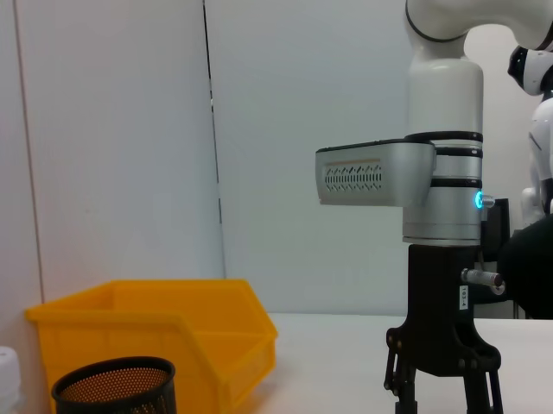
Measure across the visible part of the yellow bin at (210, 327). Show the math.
True size ≈ 23.5 cm
Edges: (41, 347), (274, 347)
Apparent size = 274 - 41 = 233 px
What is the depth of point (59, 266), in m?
0.576
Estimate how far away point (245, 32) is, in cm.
86.9
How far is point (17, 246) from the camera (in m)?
0.526
